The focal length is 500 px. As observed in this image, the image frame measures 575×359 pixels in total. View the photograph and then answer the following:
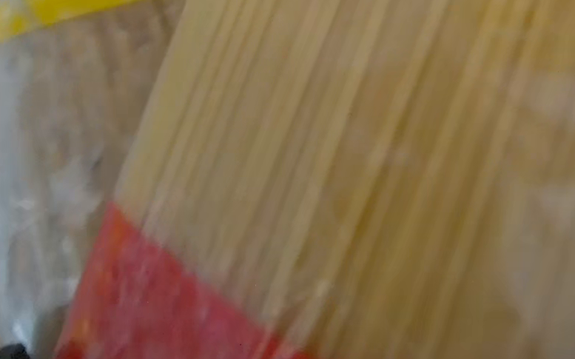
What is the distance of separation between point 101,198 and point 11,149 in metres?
0.02

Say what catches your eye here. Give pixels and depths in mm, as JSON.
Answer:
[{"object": "red-ended spaghetti bag", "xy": [459, 40], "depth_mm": 65}]

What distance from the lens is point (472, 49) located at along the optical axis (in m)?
0.07

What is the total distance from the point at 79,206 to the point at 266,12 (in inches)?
2.04

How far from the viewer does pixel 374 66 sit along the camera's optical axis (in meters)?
0.07

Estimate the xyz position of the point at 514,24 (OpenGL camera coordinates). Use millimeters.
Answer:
(30, 20, -65)

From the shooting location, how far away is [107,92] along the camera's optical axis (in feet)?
0.30

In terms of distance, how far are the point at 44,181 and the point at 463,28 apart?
79mm

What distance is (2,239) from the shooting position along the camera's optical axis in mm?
98

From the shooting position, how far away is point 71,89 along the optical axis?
93 millimetres

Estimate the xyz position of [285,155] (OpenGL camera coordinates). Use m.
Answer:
(0.000, 0.004, -0.069)

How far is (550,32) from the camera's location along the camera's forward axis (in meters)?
0.07

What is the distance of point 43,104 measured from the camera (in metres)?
0.09

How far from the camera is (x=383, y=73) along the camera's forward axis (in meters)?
0.07

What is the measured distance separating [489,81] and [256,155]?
3.2 centimetres
